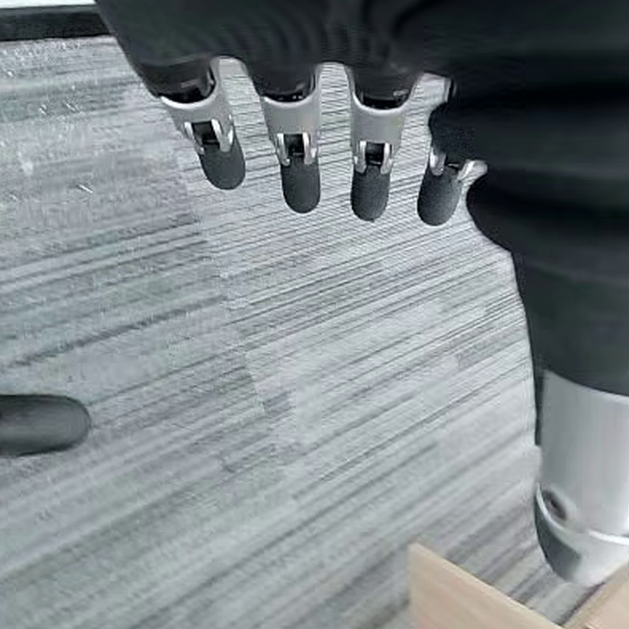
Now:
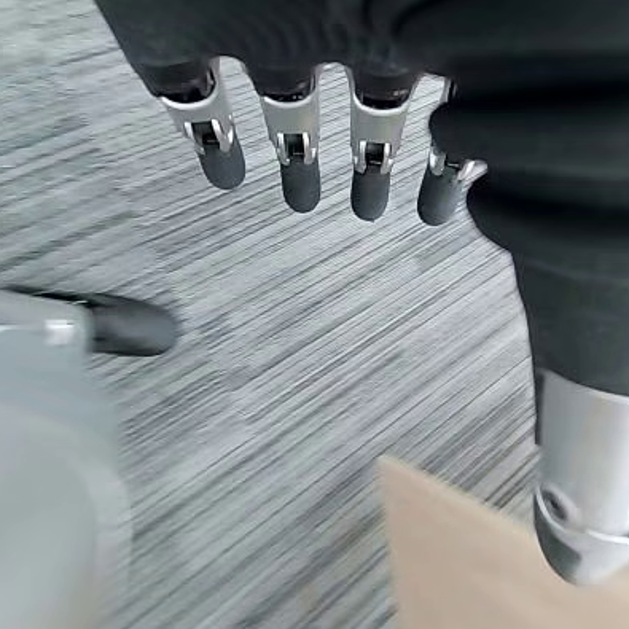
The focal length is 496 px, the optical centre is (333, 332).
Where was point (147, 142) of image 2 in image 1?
[245, 238]
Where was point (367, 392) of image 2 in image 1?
[402, 479]
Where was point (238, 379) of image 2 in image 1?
[290, 454]
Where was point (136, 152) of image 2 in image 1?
[235, 246]
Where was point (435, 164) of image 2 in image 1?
on the gripper
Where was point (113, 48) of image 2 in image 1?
hidden
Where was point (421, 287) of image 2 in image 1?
[459, 383]
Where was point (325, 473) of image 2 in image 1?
[357, 556]
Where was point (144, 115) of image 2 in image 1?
[245, 216]
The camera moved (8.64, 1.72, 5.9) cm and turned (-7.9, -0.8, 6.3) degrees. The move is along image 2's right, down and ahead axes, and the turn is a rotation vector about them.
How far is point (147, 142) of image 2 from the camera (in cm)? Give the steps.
In image 1: (245, 238)
Lens distortion: small
With the camera's turn undone = (245, 238) rotated by (7.9, 0.8, -6.3) degrees = (235, 176)
Disparity in x = 235 - 147 = 88 px
Pixels from centre = 235 - 333 = -98 px
Depth = (focal length * move right - pixels from centre * move ahead) / disparity = (496 * 8.64 - (-98) * 5.9) / 88 = (4285.44 - (-578.2)) / 88 = 4863.64 / 88 = 55.3 cm
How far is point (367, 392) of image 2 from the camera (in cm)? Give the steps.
In image 1: (402, 479)
Lens distortion: small
With the camera's turn undone = (402, 479) rotated by (7.9, 0.8, -6.3) degrees = (419, 399)
Disparity in x = 419 - 367 = 52 px
Pixels from centre = 419 - 333 = 86 px
Depth = (focal length * move right - pixels from centre * move ahead) / disparity = (496 * 8.64 - 86 * 5.9) / 52 = (4285.44 - 507.4) / 52 = 3778.04 / 52 = 72.7 cm
